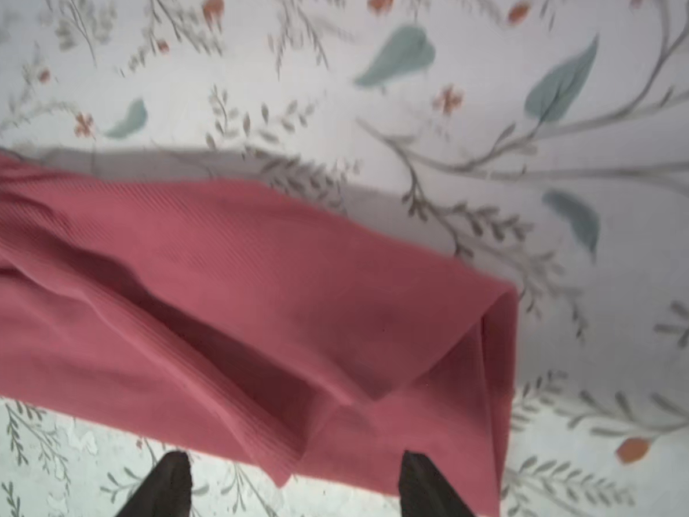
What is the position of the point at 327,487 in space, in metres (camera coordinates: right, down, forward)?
(-0.009, 0.091, 0.167)

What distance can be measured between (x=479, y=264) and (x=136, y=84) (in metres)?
0.18

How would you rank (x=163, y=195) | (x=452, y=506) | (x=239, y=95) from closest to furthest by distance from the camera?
(x=452, y=506) → (x=163, y=195) → (x=239, y=95)

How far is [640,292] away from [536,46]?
0.09m

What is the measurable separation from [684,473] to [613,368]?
37 millimetres

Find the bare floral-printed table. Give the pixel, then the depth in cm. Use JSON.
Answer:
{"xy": [646, 95], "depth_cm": 14.8}

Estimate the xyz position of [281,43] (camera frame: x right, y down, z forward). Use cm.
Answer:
(-2.9, -8.9, 16.9)

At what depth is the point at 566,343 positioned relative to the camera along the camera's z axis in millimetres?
153

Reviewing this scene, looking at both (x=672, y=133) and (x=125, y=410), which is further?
(x=125, y=410)

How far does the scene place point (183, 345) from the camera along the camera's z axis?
0.15 metres

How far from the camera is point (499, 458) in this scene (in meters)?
0.15

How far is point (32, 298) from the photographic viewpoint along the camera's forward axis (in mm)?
176

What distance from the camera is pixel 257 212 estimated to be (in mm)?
144

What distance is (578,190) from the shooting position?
15.2 cm

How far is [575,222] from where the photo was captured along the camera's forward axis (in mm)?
152

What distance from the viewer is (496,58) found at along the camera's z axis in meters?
0.16

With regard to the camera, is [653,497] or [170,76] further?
[170,76]

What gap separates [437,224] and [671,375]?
0.09 metres
